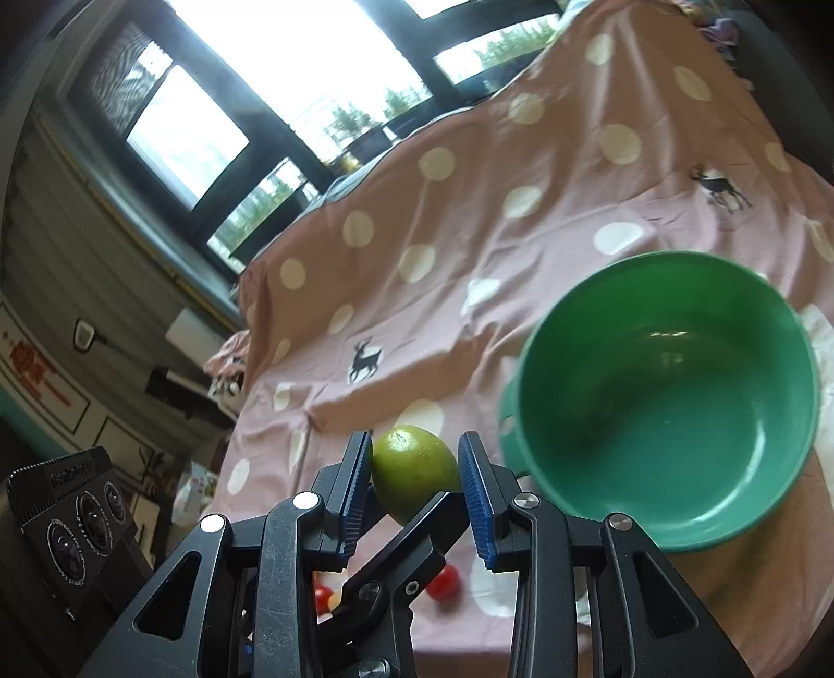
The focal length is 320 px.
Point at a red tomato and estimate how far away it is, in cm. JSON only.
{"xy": [443, 582], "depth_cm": 19.5}
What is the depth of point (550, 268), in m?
0.362
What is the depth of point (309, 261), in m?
0.649
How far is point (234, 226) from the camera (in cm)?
123.1
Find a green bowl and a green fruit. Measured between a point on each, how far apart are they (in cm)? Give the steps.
Green bowl: at (662, 527), depth ~ 13.7 cm
Green fruit: at (412, 470), depth ~ 11.1 cm
Gap in the image plane ~ 17.1 cm
Depth gap = 13.7 - 11.1 = 2.6 cm
Distance = sqrt(gap in the image plane**2 + depth gap**2) = sqrt(17.1**2 + 2.6**2) = 17.3 cm
